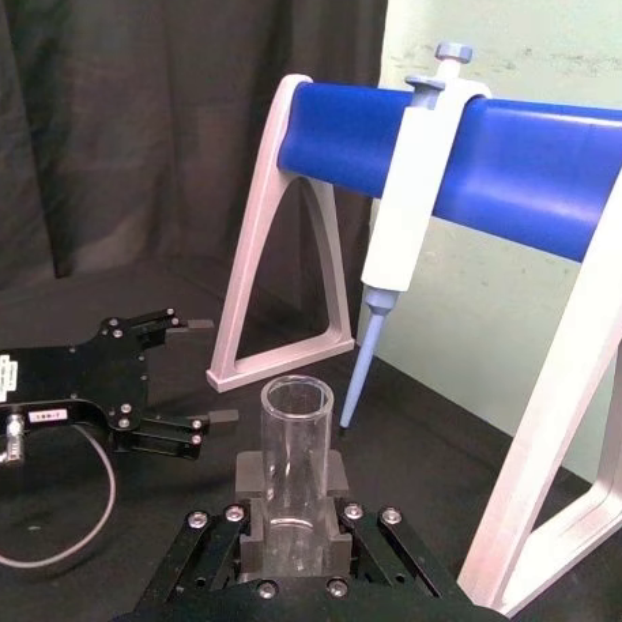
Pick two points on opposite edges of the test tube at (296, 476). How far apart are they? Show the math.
Actual span: about 1.6 cm
Endpoints: (264, 476), (325, 476)
Span in pixels = 325 - 264 = 61 px
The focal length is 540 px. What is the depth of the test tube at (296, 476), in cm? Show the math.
Depth = focal length * actual span / span in pixels = 540 * 1.6 / 61 = 14.2 cm
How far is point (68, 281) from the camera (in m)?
0.73
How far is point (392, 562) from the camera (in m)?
0.12
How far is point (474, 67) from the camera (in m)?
0.70
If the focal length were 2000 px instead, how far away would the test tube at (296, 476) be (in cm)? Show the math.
Depth = focal length * actual span / span in pixels = 2000 * 1.6 / 61 = 52.5 cm
